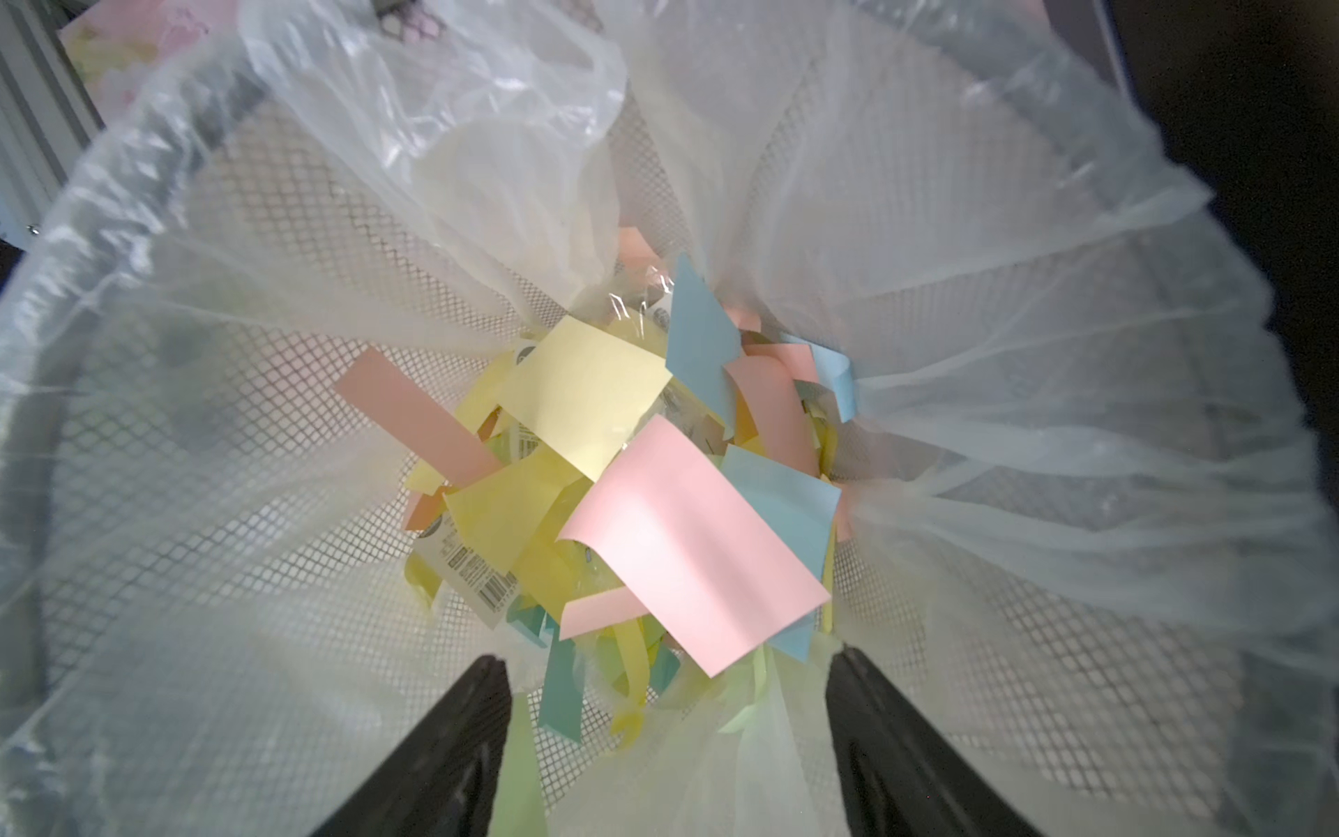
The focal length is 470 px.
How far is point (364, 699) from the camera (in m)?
0.145
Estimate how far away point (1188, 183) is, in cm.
7.4
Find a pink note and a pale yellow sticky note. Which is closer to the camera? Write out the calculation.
Pink note: pixel (374, 385), depth ≈ 15.5 cm
Pale yellow sticky note: pixel (499, 507), depth ≈ 17.7 cm
Compare the depths: 15.5 < 17.7
Closer to the camera: pink note
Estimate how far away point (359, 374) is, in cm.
15.1
